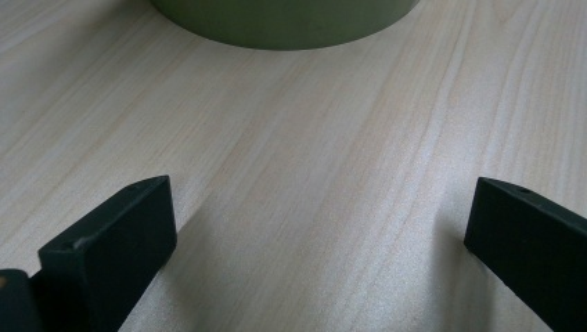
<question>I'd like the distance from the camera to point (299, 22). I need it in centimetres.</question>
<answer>12.1</answer>
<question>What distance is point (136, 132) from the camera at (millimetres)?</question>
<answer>116</answer>
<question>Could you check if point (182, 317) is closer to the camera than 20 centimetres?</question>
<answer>Yes.</answer>
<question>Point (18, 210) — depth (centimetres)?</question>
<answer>10.2</answer>
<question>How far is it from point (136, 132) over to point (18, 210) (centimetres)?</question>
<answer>4.6</answer>
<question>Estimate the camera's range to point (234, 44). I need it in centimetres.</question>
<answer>13.7</answer>
